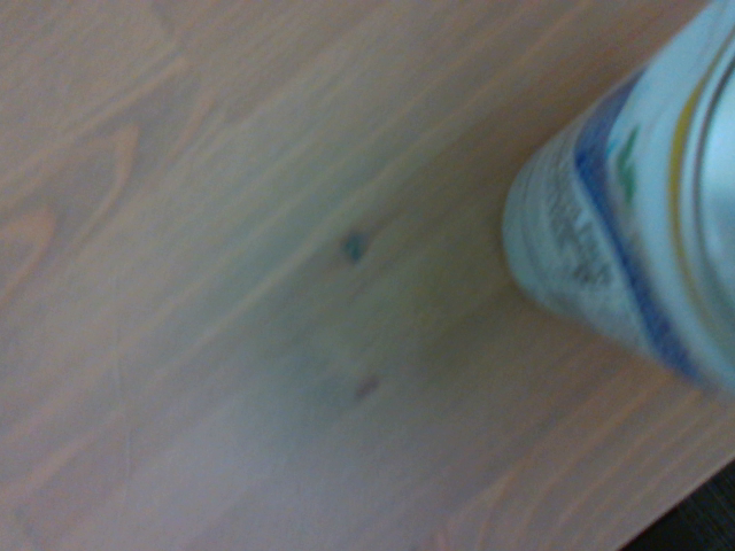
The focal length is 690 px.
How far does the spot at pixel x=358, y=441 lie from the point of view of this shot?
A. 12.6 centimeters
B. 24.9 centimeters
B. 24.9 centimeters
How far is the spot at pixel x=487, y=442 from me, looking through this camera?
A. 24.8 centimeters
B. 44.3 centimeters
A. 24.8 centimeters
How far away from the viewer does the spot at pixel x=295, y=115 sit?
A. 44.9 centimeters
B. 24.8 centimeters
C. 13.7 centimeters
B. 24.8 centimeters
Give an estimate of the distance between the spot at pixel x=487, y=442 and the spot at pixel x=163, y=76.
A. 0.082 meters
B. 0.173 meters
B. 0.173 meters
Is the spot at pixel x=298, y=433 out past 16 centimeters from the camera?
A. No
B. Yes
B. Yes
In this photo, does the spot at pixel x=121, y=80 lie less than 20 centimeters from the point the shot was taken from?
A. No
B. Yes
A. No
